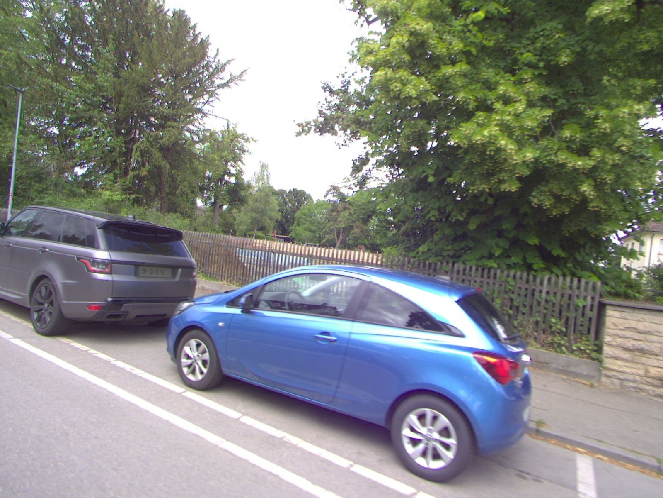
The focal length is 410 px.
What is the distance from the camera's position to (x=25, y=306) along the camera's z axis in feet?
19.5

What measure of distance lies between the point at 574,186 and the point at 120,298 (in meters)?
6.47

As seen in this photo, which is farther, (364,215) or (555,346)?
(364,215)

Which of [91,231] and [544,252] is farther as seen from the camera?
[544,252]

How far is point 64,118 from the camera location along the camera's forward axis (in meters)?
19.9

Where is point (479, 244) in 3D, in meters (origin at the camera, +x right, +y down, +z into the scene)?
(2.76, -0.08, 7.60)

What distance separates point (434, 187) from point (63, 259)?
5.72 metres

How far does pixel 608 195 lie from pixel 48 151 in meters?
20.5

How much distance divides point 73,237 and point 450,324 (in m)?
5.10

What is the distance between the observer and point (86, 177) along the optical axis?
1820 cm

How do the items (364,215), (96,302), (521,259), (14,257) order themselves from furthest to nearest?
(364,215) → (521,259) → (14,257) → (96,302)

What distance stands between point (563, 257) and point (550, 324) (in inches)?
56.8

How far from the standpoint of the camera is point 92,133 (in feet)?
62.7

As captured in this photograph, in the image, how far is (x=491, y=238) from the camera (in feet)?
24.5

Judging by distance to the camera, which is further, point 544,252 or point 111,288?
point 544,252

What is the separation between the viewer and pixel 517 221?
7.18 meters

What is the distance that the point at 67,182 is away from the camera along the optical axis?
1771cm

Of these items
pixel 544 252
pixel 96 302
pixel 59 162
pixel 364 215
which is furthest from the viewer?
pixel 59 162

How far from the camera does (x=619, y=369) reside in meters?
5.81

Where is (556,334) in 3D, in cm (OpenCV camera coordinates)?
(359, 132, 645)

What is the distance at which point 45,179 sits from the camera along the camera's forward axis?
56.6ft

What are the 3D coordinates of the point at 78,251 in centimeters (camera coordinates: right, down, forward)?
(-332, 3, 541)

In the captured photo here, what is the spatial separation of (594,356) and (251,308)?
5.20 m
